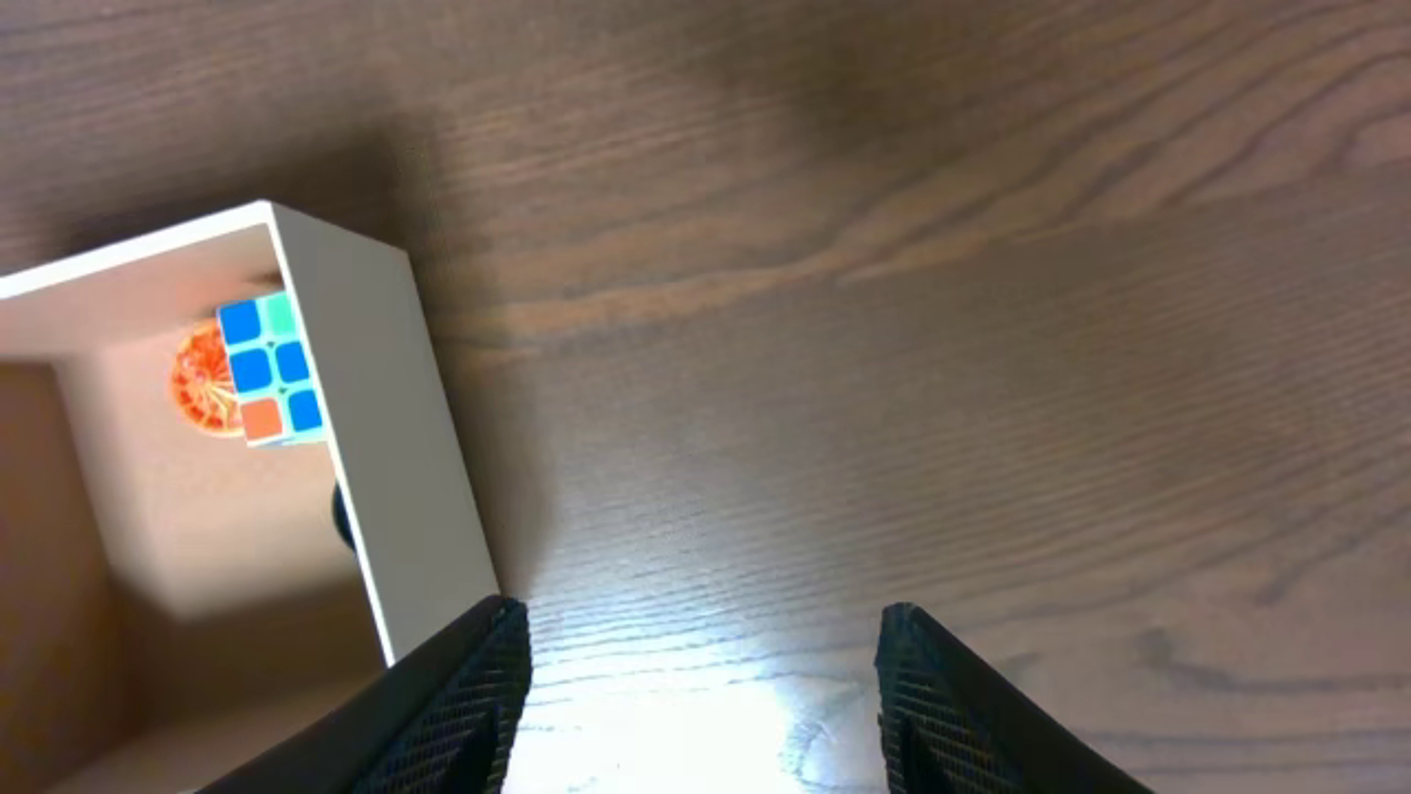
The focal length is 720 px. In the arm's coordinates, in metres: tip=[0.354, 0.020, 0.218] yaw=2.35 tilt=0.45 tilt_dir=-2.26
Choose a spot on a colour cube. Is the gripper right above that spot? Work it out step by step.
Colour cube: at (276, 393)
Going straight down, the gripper lands at: (725, 480)
Gap right in the picture ≈ -0.171 m
Gap up in the picture ≈ 0.037 m
Picture right, in the arm's axes = (cos(yaw), sin(yaw)) = (cos(2.35), sin(2.35)) = (-0.703, 0.711)
Picture up, in the arm's axes = (-sin(yaw), cos(yaw)) = (-0.711, -0.703)
Move = gap right × picture right + gap up × picture up = -0.171 × (-0.703, 0.711) + 0.037 × (-0.711, -0.703) = (0.094, -0.148) m
Goal = tip + move = (0.354, 0.020) + (0.094, -0.148) = (0.448, -0.128) m
Length of the move = √(0.094² + (-0.148)²) = 0.175 m
Lined up (within 0.02 m)? 0.175 ≥ 0.02, so no
